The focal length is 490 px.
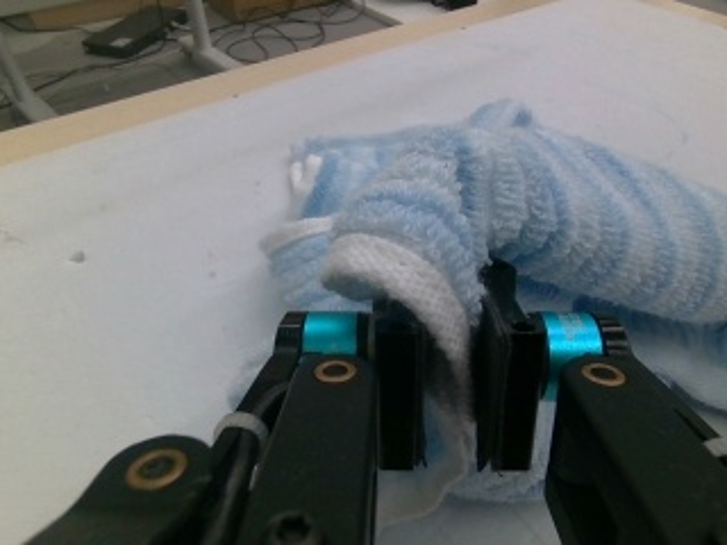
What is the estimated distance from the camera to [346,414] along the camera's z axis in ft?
0.210

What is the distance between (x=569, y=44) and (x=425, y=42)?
0.118m

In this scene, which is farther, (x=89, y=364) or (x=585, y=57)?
(x=585, y=57)

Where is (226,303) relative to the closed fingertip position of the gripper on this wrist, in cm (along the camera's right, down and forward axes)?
(-6.9, 0.6, 8.1)

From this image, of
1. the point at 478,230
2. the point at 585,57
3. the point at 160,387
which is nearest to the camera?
the point at 478,230

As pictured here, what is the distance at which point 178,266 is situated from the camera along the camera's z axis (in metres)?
0.206

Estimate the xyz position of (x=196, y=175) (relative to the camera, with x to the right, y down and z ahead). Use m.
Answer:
(-0.083, -0.048, 0.251)

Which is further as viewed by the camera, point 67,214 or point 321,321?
point 67,214

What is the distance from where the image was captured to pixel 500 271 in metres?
0.108

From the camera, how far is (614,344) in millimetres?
80

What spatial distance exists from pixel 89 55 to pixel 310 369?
7.196 feet

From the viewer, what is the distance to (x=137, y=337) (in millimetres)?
181

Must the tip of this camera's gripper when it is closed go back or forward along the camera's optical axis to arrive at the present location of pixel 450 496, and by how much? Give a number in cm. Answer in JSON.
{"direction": "forward", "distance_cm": 2.8}

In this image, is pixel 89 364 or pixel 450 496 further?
pixel 89 364

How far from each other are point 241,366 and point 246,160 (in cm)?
12.9

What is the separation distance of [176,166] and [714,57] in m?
0.410

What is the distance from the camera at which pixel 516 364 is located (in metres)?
0.080

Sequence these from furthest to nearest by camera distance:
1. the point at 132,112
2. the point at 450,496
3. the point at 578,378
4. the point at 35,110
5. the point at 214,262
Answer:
1. the point at 35,110
2. the point at 132,112
3. the point at 214,262
4. the point at 450,496
5. the point at 578,378

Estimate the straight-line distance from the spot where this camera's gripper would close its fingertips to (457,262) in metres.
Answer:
0.022

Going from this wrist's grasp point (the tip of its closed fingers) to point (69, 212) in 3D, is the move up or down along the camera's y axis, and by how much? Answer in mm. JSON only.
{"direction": "up", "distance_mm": 34}

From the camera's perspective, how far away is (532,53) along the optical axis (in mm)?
374

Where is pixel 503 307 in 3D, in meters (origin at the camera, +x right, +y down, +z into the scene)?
(0.025, 0.006, 0.088)

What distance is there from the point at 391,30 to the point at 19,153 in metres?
0.284

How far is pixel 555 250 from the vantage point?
12.0cm

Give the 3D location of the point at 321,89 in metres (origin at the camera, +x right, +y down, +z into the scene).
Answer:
(-0.027, -0.118, 0.319)

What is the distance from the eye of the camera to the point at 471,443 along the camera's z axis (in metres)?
0.094
